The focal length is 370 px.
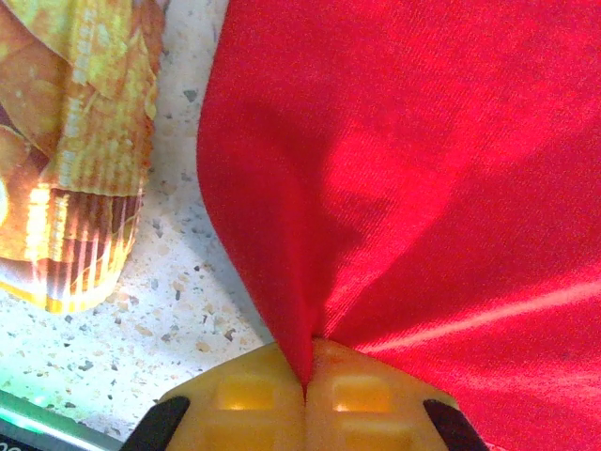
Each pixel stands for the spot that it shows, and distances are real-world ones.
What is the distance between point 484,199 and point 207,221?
61mm

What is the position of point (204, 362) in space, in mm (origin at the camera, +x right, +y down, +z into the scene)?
(-26, 37, 97)

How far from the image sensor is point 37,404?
4.25 inches

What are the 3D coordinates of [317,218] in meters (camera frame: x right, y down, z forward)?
(0.004, -0.001, 0.081)

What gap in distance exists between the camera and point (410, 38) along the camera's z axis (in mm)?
68

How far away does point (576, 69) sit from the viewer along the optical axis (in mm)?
68

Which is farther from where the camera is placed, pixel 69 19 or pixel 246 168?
pixel 246 168

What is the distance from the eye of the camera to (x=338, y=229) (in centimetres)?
8.1

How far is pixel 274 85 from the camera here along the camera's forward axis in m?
0.07

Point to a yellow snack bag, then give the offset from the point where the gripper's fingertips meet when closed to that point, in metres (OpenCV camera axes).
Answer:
(70, 141), offset (-0.042, -0.049, -0.029)

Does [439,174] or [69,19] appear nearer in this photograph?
[69,19]

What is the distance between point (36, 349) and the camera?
0.10 metres

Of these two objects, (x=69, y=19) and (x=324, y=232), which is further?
(x=324, y=232)

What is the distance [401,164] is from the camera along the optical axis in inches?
3.01

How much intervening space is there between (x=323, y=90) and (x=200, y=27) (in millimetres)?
26

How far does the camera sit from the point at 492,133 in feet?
0.24

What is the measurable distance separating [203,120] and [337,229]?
0.119 feet

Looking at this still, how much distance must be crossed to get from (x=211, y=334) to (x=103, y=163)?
0.05 metres
